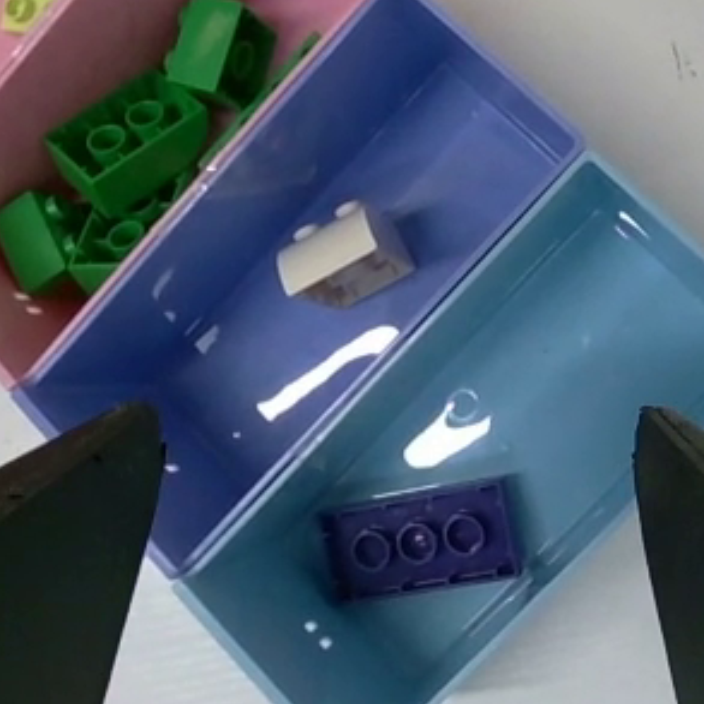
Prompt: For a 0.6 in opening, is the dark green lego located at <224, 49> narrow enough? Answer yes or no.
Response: no

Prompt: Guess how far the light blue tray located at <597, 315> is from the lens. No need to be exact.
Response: 12 in

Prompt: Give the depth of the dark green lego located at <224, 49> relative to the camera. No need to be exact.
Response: 12 in

